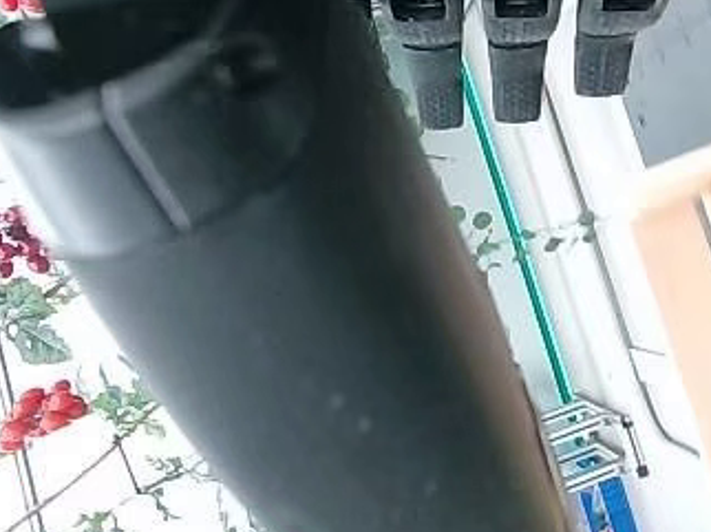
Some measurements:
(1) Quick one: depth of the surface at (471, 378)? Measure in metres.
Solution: It's about 0.081 m away.
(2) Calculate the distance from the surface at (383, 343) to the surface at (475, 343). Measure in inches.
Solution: Approximately 0.6 in.
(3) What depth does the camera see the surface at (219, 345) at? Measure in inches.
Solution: I'd estimate 2.7 in.
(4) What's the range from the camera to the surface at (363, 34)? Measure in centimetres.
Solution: I'd estimate 6.3 cm.
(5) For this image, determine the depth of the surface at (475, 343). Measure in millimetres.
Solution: 81 mm from the camera.
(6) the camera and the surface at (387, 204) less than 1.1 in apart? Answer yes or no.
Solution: no
